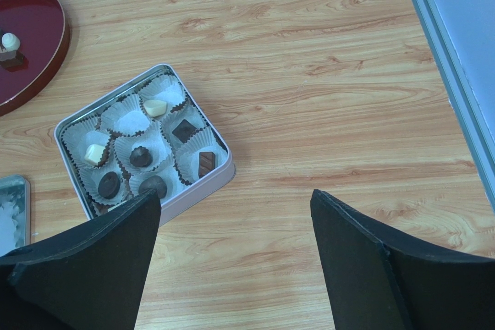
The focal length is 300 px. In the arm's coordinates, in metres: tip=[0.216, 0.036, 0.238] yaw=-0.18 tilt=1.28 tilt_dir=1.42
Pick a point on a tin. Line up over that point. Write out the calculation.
Tin: at (217, 185)
Where the gripper would land: (256, 251)
Offset right in the picture ≈ -0.045 m
Offset up in the picture ≈ 0.080 m
Picture right, in the arm's axes = (cos(yaw), sin(yaw)) = (cos(-0.18), sin(-0.18)) = (0.984, -0.179)
Picture up, in the arm's axes = (-sin(yaw), cos(yaw)) = (0.179, 0.984)
Move = offset right × picture right + offset up × picture up = -0.045 × (0.984, -0.179) + 0.080 × (0.179, 0.984) = (-0.030, 0.087) m
New position = tip + move = (0.216, 0.036) + (-0.030, 0.087) = (0.186, 0.123) m
Distance to move = √((-0.030)² + 0.087²) = 0.092 m
Lined up to begin with (within 0.02 m)? 0.092 ≥ 0.02, so no
